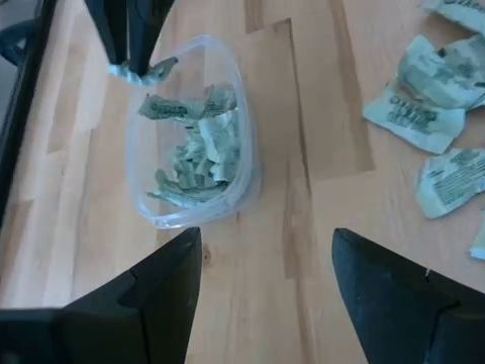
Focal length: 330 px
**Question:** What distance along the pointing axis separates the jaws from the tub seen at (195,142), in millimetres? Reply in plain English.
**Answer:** Along where the gripper points, the separation between its tips and the tub seen at (195,142) is 127mm.

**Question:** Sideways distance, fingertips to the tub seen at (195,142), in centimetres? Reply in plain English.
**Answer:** The horizontal offset in the image from the tool tip to the tub seen at (195,142) is 4.0cm left.

